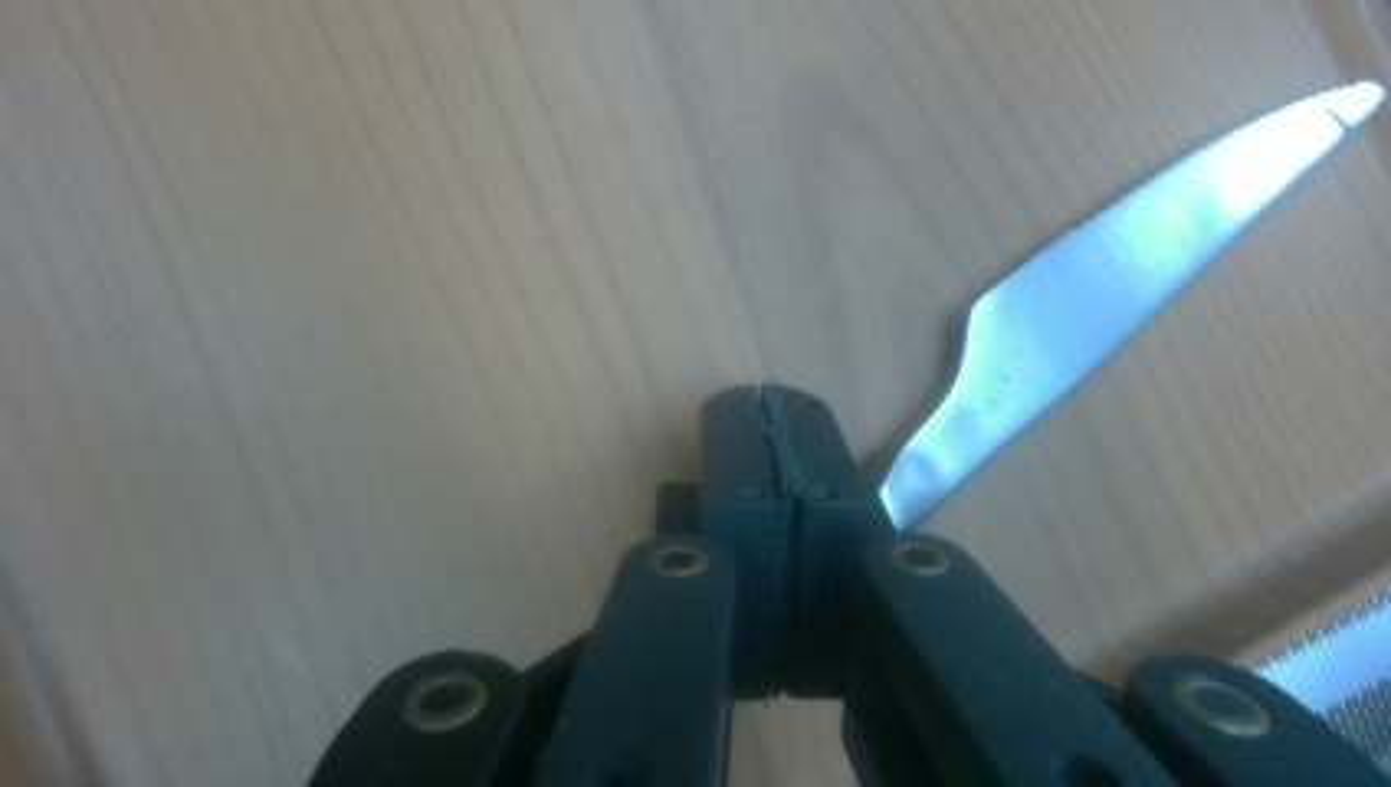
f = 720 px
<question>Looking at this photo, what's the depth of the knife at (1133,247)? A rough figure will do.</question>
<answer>About 13 cm.</answer>
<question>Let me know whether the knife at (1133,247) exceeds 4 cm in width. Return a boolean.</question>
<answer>false</answer>
